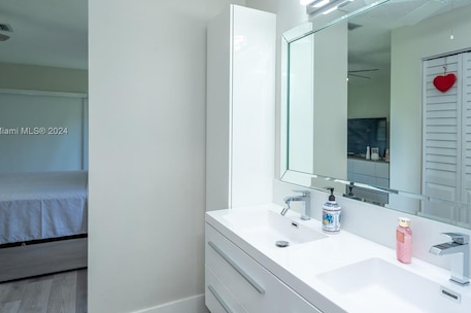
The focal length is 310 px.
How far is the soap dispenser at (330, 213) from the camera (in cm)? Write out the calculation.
Opposite edges: (331, 187), (331, 233)
True size ~ 21.6 cm
Apparent size = 233 - 187 = 46 px
Distance = focal length * true size / apparent size = 310 * 21.6 / 46 = 145.6 cm
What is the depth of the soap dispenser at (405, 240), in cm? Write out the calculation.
Opposite edges: (404, 217), (404, 263)
True size ~ 16.7 cm
Apparent size = 263 - 217 = 46 px
Distance = focal length * true size / apparent size = 310 * 16.7 / 46 = 112.5 cm
